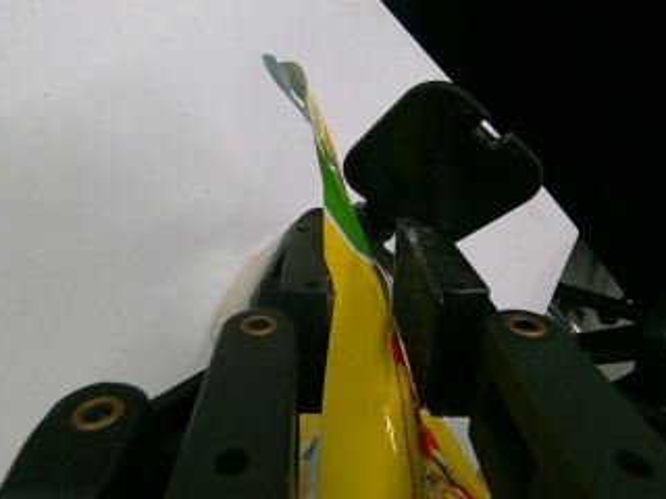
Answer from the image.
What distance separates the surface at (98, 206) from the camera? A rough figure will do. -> 251 mm
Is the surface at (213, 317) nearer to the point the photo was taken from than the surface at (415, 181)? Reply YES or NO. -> NO
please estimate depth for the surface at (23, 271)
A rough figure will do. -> 223 mm
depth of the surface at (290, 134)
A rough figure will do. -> 336 mm
